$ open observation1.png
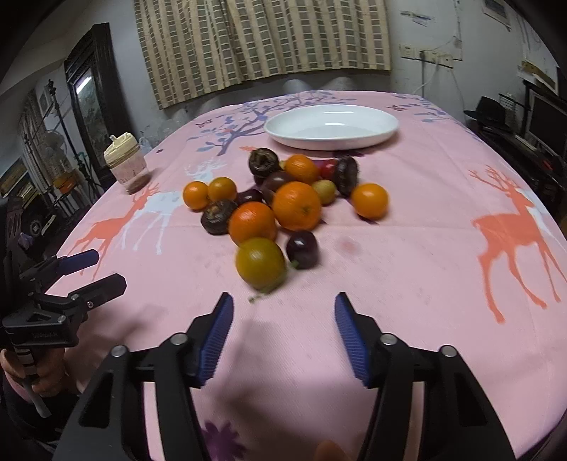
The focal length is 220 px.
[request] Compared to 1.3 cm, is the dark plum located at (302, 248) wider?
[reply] yes
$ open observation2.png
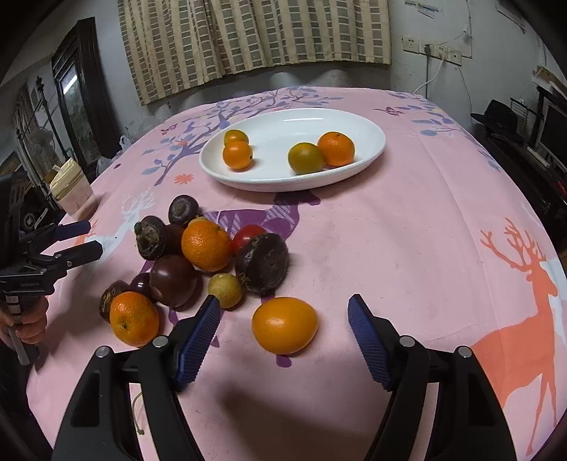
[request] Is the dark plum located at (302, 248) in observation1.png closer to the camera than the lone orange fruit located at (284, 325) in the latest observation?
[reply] no
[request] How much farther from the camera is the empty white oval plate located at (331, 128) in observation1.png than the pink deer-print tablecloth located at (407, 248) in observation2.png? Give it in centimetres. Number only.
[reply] 23.6
